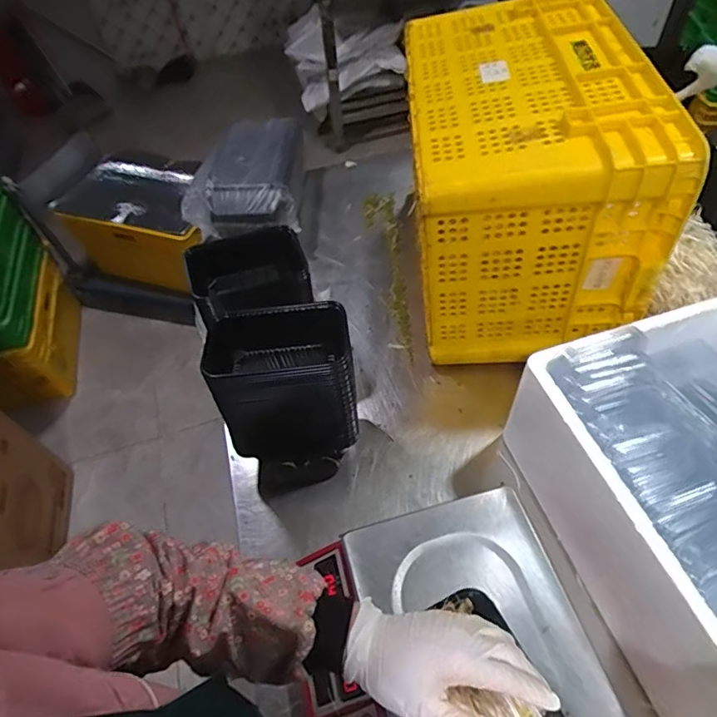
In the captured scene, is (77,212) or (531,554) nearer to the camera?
(531,554)

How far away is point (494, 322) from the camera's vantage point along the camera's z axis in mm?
797

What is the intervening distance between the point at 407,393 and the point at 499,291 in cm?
23.3

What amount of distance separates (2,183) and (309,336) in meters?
1.383

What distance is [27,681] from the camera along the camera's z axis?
235 millimetres

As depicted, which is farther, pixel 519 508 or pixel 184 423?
pixel 184 423

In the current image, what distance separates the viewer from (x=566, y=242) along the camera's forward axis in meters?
0.663

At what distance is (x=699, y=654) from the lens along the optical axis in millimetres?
451

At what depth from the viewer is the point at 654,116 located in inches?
23.23

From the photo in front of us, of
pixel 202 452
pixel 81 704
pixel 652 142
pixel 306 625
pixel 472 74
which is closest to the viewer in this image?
pixel 81 704

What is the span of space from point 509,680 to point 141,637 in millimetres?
272

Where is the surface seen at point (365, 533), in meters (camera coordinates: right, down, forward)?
(0.008, 0.210, 0.599)

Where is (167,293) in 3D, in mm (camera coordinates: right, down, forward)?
(-747, -256, 1953)

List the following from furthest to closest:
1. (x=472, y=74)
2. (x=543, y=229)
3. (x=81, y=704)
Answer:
1. (x=472, y=74)
2. (x=543, y=229)
3. (x=81, y=704)

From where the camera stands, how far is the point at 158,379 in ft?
6.102

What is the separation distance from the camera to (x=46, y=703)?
9.36 inches

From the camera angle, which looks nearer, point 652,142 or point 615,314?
point 652,142

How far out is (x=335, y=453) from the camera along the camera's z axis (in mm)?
773

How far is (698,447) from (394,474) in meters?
0.392

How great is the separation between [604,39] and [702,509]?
655mm

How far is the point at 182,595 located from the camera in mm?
398

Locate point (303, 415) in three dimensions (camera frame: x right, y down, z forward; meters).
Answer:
(-0.073, 0.075, 0.655)

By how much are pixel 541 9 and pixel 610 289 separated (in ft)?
1.605
